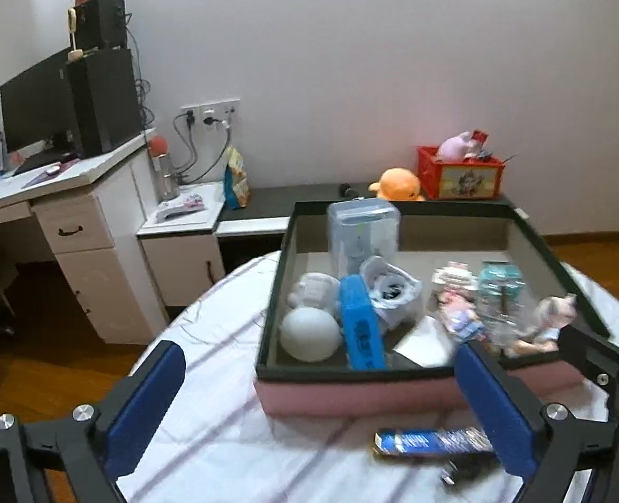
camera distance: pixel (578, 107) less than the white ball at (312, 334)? no
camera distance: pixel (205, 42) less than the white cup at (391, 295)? no
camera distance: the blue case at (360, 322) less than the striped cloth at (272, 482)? no
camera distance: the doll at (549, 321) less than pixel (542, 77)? yes
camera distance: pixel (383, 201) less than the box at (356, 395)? no
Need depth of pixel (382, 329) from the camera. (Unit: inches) about 10.3 inches
